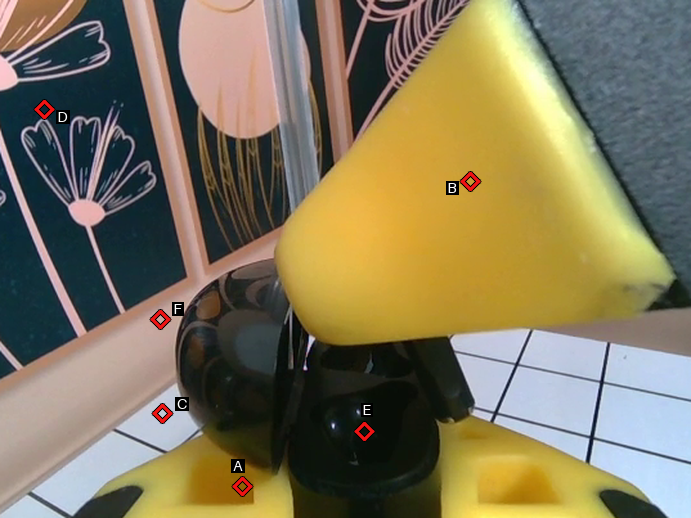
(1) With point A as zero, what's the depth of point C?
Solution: 56.4 centimeters
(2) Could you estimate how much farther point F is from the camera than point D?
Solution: 16.1 centimeters
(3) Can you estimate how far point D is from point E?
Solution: 58.8 centimeters
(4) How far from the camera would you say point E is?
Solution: 7.4 centimeters
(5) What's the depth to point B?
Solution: 4.9 centimeters
